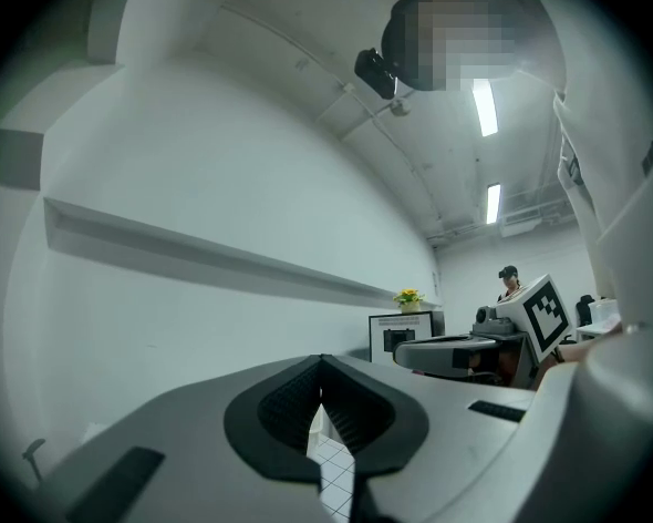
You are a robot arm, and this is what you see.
[request] Distance from camera: which is greater, pixel (427, 300) or pixel (469, 236)? Tell me briefly.
[reply] Pixel (469, 236) is the farther one.
[request] For this image, determine the depth of pixel (422, 205). No need to be exact. Tell me briefly.
[reply] Approximately 2.3m.
[request] Work out how far pixel (435, 260) is from the camera's viewpoint. No need to be exact. Tell me briefly.
[reply] I'd say 3.1m.
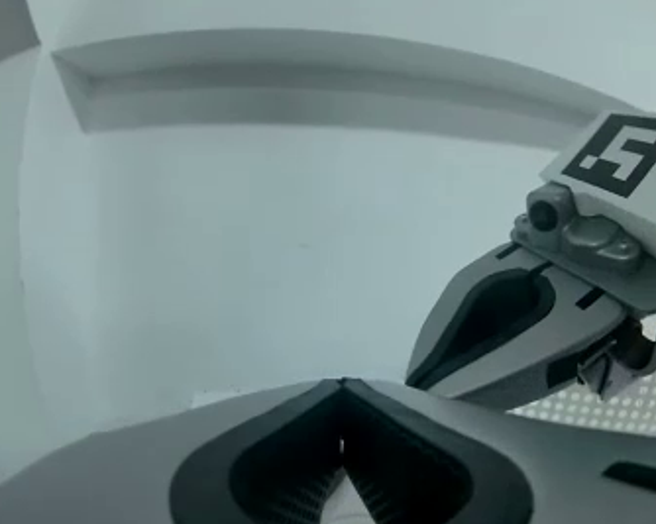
[request] Distance from camera: which is greater, pixel (454, 59) or pixel (169, 340)? Tell me briefly.
[reply] Pixel (169, 340) is the farther one.
[request] For this image, determine the depth of pixel (193, 171). No need to be exact. Tell me briefly.
[reply] Approximately 0.6m.
[request] Work out how far pixel (77, 267) is from the camera's viewpoint. No need to be exact. Tell me briefly.
[reply] I'd say 0.6m.
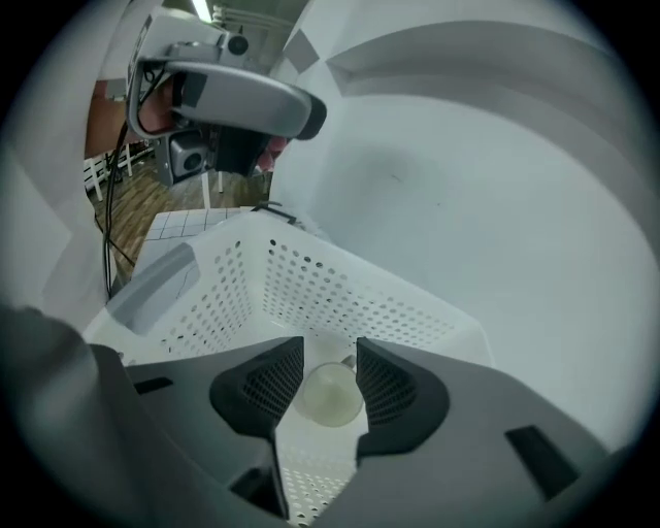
[request] Distance from camera: which is greater, pixel (250, 196) or pixel (336, 196)? Tell me briefly.
[reply] Pixel (250, 196) is the farther one.
[request] For this image, determine the depth of pixel (310, 180). No need to be exact. Tell me briefly.
[reply] Approximately 0.9m.
[request] Work out how far pixel (345, 129) is from the camera's viewpoint. No need to be exact. Tell me briefly.
[reply] I'd say 0.6m.
